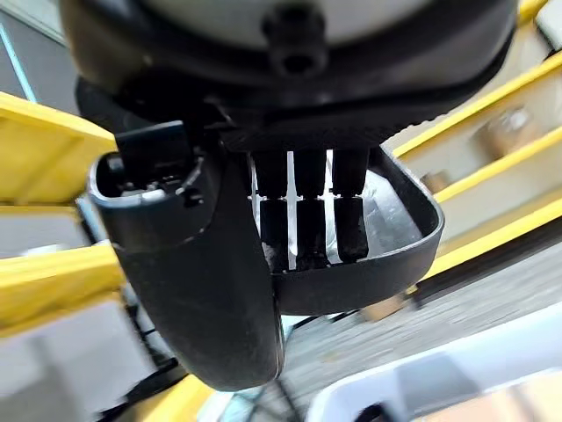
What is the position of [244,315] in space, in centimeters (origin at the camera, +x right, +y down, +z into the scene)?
(-1.1, 2.8, 7.8)

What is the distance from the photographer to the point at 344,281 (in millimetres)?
104

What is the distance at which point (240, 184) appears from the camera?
0.222ft

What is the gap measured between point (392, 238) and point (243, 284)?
12.0 cm

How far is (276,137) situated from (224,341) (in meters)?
0.061

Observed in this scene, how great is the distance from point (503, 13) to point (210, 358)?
0.106 metres

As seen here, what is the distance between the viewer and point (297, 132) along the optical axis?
6.5cm

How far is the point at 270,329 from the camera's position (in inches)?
3.46

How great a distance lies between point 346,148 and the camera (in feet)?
0.243

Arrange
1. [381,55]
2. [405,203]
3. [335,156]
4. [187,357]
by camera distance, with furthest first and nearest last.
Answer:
[405,203], [335,156], [187,357], [381,55]

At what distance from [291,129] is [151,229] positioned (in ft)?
0.126

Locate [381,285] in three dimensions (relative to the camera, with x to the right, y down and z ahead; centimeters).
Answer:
(4.0, 2.6, 10.6)

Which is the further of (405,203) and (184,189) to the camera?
(405,203)

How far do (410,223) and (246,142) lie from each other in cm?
12.5

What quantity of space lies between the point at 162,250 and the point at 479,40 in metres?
0.076

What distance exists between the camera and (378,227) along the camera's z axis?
0.560 feet

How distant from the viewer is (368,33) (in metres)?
0.046

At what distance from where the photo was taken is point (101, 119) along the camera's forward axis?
6.0 cm

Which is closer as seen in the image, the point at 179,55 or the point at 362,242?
the point at 179,55

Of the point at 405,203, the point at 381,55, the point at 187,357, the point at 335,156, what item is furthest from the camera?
the point at 405,203

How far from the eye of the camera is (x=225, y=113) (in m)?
0.058

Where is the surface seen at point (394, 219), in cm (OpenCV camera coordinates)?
(7.1, 0.0, 16.7)

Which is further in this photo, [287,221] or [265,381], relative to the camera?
[287,221]
